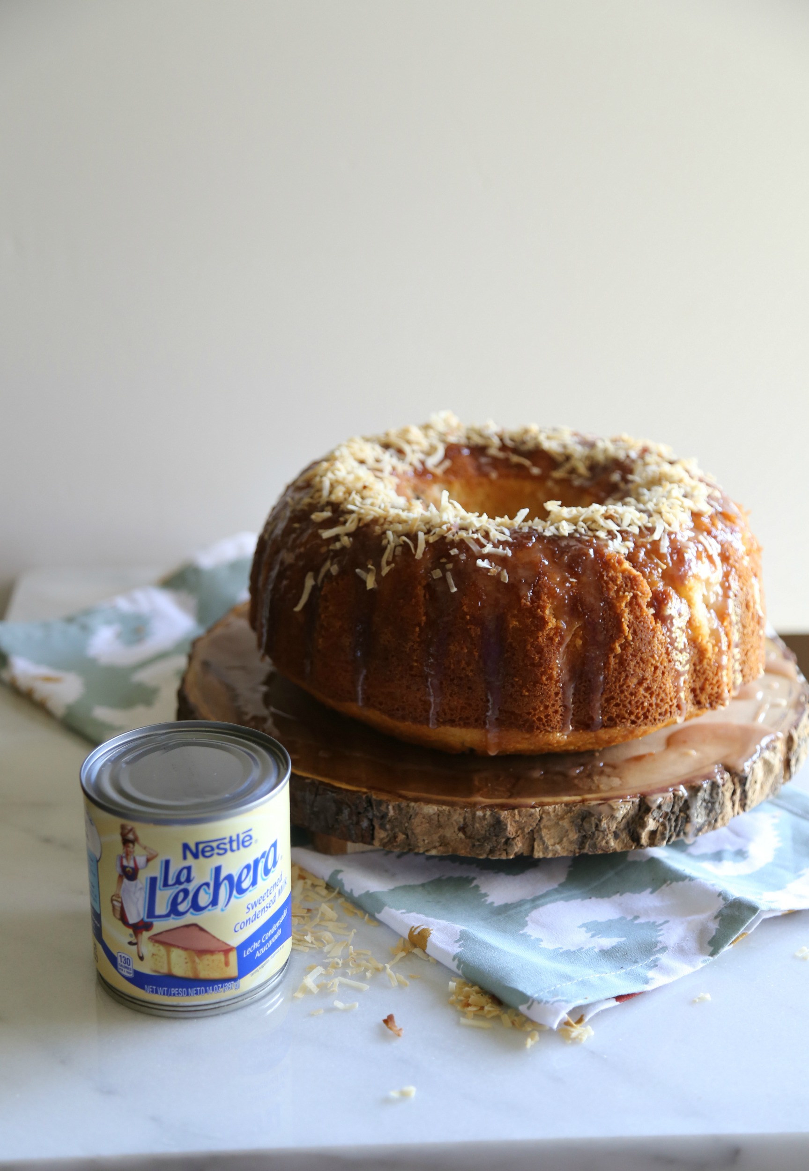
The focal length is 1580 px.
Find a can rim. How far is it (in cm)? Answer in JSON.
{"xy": [179, 727], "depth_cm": 60.8}
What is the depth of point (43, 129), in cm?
95.4
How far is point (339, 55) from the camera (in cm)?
95.9
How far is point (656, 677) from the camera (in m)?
0.659
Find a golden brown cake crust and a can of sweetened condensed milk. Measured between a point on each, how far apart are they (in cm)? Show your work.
Golden brown cake crust: pixel (510, 589), depth: about 64.6 cm
Can of sweetened condensed milk: pixel (189, 865), depth: about 55.3 cm
Gap in the image plane: about 15.3 cm
Depth gap = 64.6 - 55.3 = 9.3 cm
Total distance = sqrt(gap in the image plane^2 + depth gap^2) = sqrt(15.3^2 + 9.3^2) = 17.9 cm
